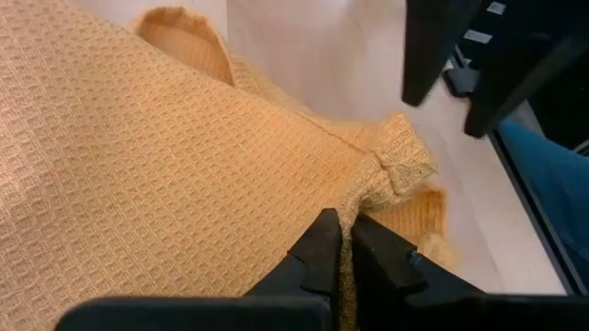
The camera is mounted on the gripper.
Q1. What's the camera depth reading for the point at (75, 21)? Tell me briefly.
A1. Roughly 14.6 centimetres.

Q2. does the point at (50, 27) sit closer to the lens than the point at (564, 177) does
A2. yep

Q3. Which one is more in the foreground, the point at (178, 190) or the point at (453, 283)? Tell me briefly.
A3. Closer: the point at (453, 283)

